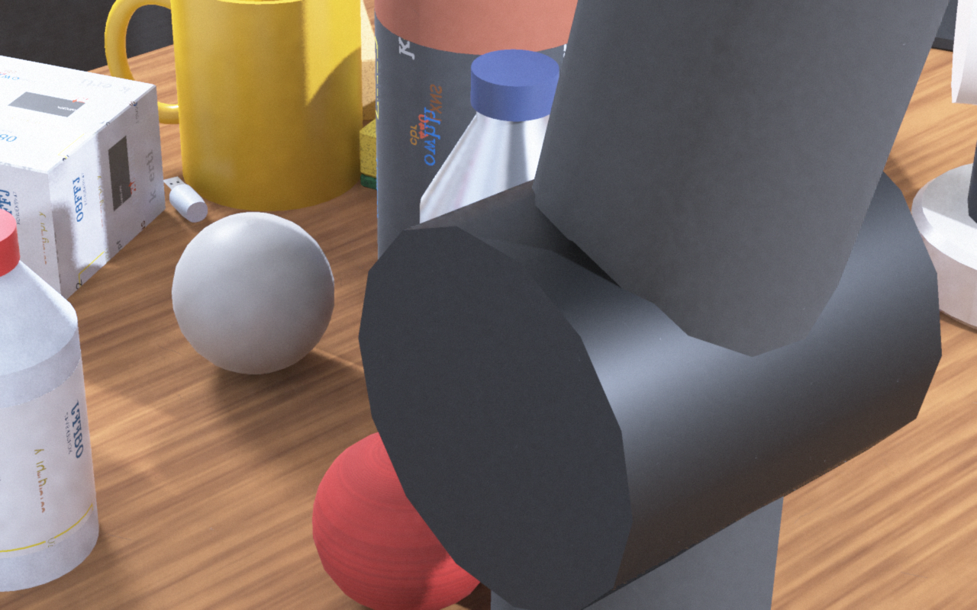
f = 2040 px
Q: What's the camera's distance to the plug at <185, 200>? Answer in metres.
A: 0.954 meters
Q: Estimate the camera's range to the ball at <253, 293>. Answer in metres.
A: 0.806 meters
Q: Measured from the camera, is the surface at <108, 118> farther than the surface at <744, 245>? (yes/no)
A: yes
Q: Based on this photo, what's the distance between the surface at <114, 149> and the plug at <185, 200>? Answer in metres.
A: 0.056 meters
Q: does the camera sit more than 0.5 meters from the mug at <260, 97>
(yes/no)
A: yes
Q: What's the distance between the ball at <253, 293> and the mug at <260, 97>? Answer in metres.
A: 0.160 meters
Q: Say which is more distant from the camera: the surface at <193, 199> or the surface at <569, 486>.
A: the surface at <193, 199>
